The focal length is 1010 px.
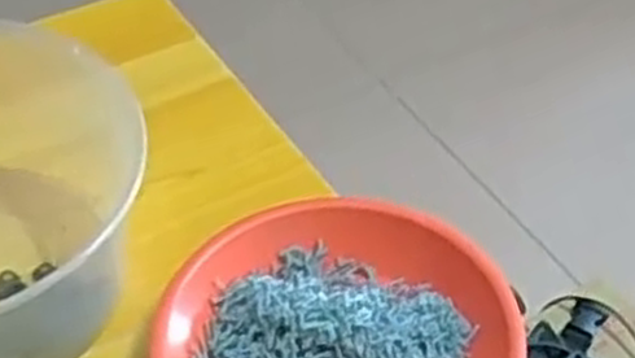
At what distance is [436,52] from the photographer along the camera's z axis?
1.915 metres

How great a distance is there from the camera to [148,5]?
0.792 metres

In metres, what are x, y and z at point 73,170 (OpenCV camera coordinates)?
(-0.150, -0.005, 0.641)

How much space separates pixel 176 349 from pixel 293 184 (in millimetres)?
163

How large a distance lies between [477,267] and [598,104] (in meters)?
1.268

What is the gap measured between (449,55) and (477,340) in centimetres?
139.7

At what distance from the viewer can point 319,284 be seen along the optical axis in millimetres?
576

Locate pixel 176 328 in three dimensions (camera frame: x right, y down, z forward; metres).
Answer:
(-0.075, 0.081, 0.552)

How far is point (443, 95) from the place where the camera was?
1908mm

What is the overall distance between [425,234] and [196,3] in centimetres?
161.2

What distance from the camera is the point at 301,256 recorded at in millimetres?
602

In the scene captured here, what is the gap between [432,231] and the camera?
583mm

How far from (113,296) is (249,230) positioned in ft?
0.284

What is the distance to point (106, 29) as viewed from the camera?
30.77 inches

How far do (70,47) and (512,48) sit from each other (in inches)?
53.37

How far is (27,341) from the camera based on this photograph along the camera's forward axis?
1.752 feet

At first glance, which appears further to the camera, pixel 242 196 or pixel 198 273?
pixel 242 196

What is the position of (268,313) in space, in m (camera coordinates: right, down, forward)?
(-0.026, 0.074, 0.555)

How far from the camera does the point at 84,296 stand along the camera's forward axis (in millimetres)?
575
